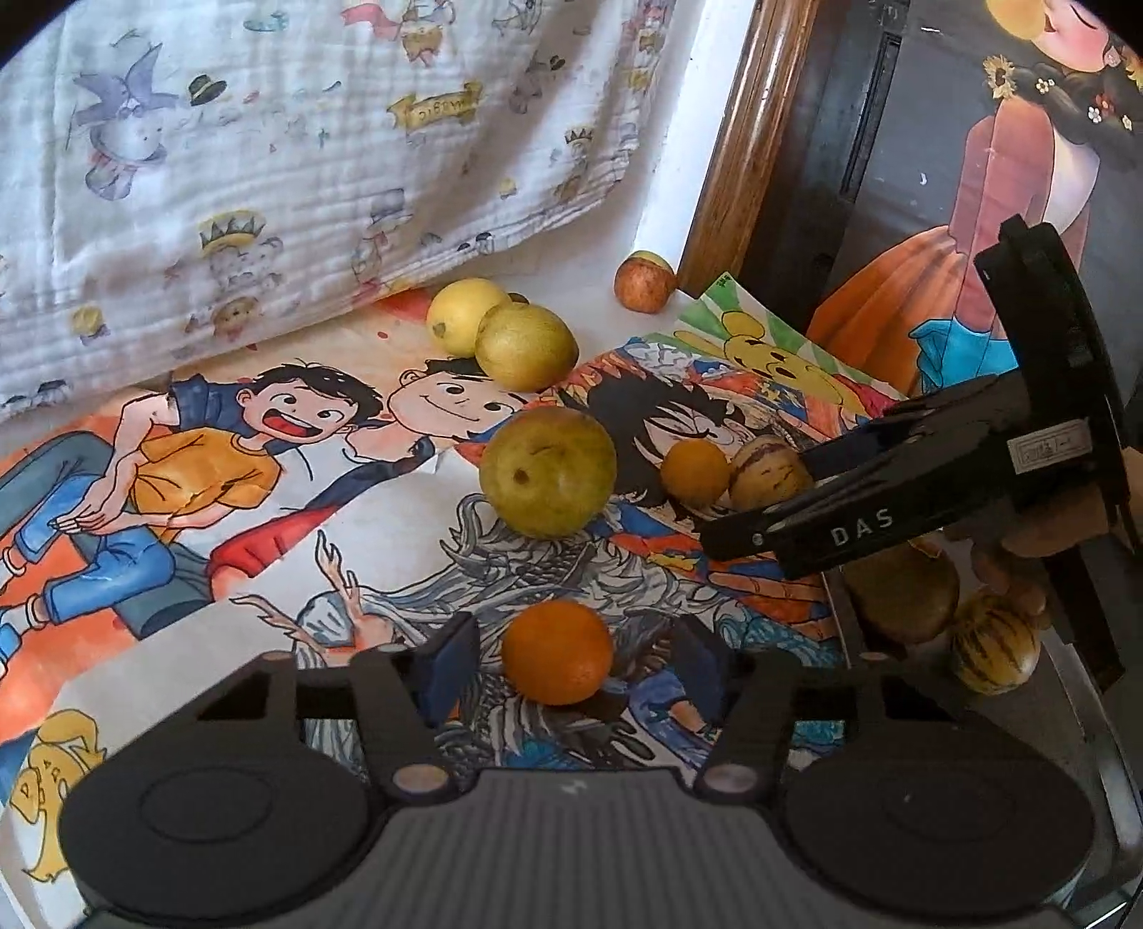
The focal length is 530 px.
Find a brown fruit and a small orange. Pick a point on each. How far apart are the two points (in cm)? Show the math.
Brown fruit: pixel (902, 588), depth ~ 19.3 cm
Small orange: pixel (557, 647), depth ~ 14.5 cm
Offset across the image ~ 14.5 cm
Depth offset = 19.3 - 14.5 = 4.8 cm
Straight-line distance = sqrt(offset across the image**2 + depth offset**2) = sqrt(14.5**2 + 4.8**2) = 15.3 cm
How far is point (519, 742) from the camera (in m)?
0.136
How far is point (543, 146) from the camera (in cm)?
34.8
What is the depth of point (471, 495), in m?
0.219
